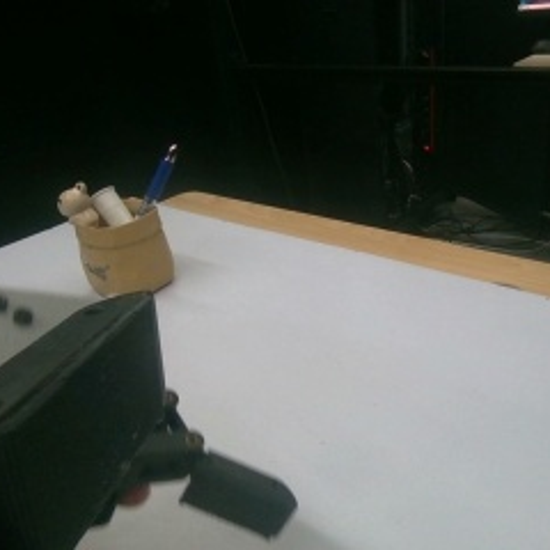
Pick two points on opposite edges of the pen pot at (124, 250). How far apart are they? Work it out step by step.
True span ≈ 7.4 cm
Edge pixels: (84, 264), (167, 247)
Span in the image = √((167 - 84)² + (264 - 247)²) = 85 px
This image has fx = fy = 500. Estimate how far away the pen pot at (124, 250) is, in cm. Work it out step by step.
Depth = focal length × true span / span in the image = 500 × 7.4 / 85 = 43.5 cm
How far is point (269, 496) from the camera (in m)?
0.18
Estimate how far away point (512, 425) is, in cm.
30.3
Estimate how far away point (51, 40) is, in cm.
96.1
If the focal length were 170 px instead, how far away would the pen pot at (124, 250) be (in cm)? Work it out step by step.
Depth = focal length × true span / span in the image = 170 × 7.4 / 85 = 14.8 cm
